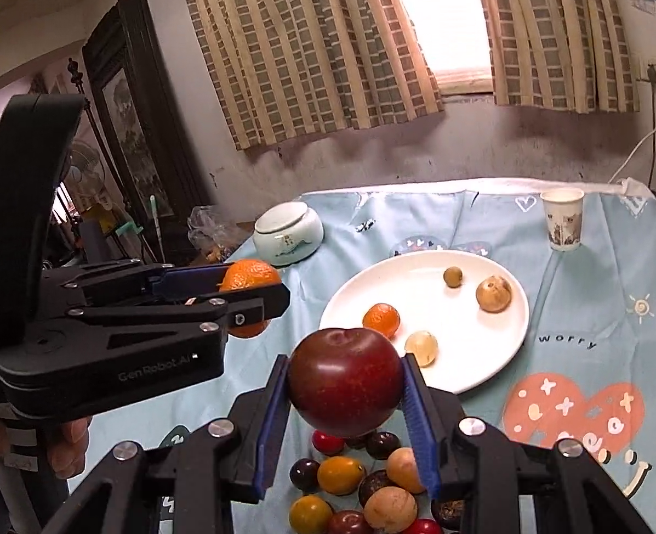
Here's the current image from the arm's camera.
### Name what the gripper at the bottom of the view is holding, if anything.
A shiny dark red fruit

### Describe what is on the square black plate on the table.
The plate is actually round and white, and it has several small round fruits or vegetables on it.

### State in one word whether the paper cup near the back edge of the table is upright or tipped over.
Upright

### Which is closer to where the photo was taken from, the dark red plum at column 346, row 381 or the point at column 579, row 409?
The dark red plum at column 346, row 381.

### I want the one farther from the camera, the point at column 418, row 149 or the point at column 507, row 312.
The point at column 418, row 149.

